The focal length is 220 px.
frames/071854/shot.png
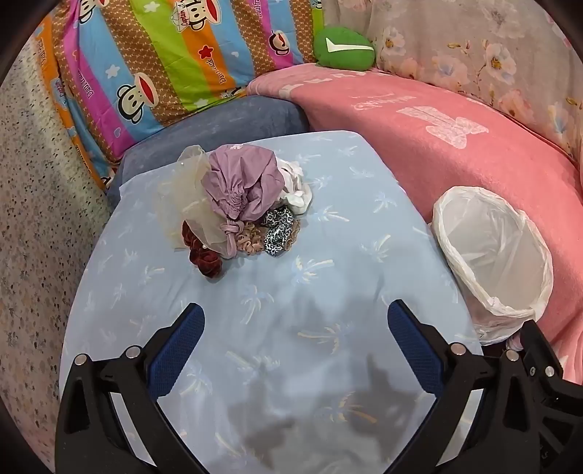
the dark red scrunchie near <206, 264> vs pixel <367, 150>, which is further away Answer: Pixel <367, 150>
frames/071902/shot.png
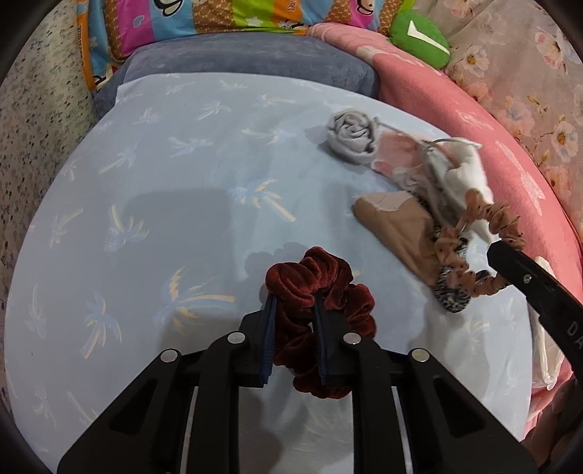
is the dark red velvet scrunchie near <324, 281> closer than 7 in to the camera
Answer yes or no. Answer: Yes
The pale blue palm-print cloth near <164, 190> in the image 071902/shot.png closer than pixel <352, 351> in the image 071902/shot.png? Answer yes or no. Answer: No
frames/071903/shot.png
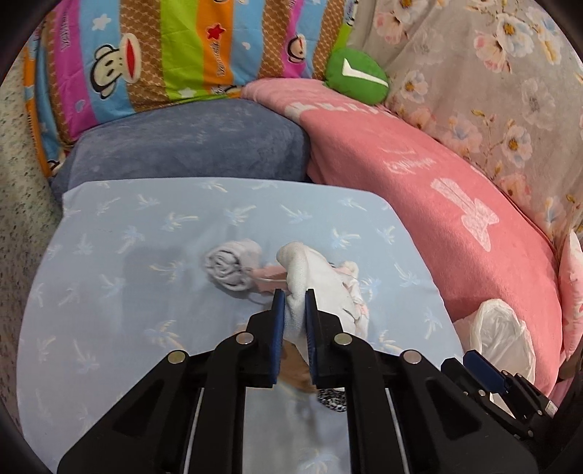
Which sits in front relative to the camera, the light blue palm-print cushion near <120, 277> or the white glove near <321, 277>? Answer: The white glove
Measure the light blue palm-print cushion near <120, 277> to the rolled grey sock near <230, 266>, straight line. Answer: Approx. 6.2 in
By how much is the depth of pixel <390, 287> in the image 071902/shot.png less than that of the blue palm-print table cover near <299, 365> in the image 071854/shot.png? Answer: 1.6 in
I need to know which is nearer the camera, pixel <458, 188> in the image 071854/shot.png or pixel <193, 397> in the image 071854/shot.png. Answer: Pixel <193, 397> in the image 071854/shot.png
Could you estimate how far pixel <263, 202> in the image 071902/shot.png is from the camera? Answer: Approx. 6.9 in
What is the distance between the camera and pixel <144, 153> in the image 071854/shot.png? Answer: Approx. 25.5 in
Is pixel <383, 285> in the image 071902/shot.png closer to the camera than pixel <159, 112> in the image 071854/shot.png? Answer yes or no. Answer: Yes
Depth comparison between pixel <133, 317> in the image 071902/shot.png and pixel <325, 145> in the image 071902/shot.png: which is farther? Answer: Pixel <325, 145> in the image 071902/shot.png
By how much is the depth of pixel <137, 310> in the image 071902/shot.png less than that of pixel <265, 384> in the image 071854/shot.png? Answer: 2.9 in
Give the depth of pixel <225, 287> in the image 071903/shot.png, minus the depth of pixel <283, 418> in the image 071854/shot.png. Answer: 2.9 in
